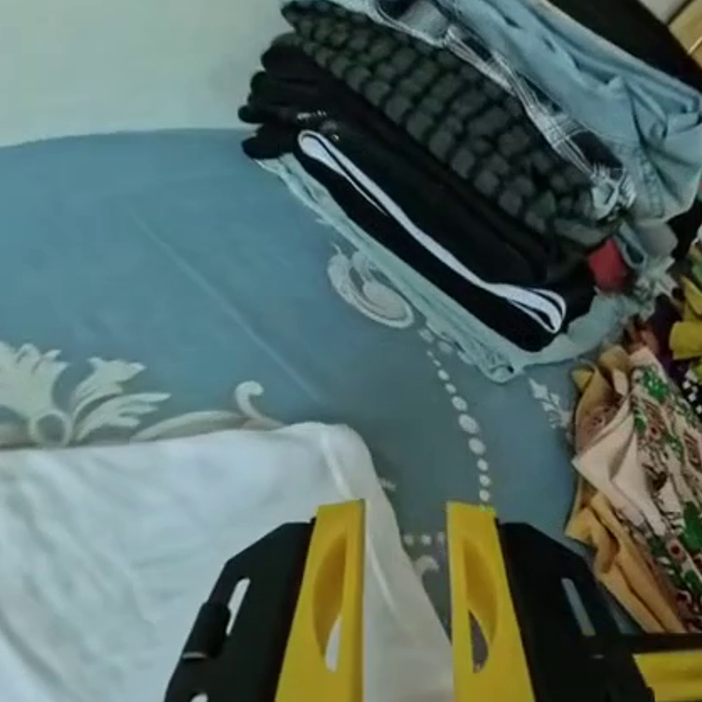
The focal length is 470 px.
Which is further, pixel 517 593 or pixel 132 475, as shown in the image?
pixel 132 475

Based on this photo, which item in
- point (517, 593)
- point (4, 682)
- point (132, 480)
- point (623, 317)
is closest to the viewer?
point (517, 593)

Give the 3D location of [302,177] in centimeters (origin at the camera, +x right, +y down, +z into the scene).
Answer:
(-5.8, -20.5, 56.0)

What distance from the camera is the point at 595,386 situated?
0.49m

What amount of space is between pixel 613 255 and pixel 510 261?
475 millimetres

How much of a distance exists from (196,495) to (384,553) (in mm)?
109

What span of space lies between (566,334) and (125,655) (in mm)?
579

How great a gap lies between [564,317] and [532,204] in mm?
119

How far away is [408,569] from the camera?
24.5 cm

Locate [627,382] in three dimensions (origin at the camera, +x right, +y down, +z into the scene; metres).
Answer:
(0.297, 0.017, 0.468)

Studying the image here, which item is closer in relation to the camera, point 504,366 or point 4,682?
point 4,682

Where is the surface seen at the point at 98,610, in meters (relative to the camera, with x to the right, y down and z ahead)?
(-0.113, 0.101, 0.168)

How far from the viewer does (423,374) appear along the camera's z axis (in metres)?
0.40

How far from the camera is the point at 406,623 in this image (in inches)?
8.56

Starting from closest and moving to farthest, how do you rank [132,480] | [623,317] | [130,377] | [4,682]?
[4,682] < [132,480] < [130,377] < [623,317]

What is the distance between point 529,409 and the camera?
443mm

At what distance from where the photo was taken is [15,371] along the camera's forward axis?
0.799 feet

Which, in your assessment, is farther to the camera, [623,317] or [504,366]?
[623,317]

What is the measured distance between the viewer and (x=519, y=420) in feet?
1.38

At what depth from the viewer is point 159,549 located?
201mm

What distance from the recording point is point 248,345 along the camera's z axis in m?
0.34

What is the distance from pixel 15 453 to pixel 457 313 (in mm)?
377

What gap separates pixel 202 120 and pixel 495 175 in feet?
1.28
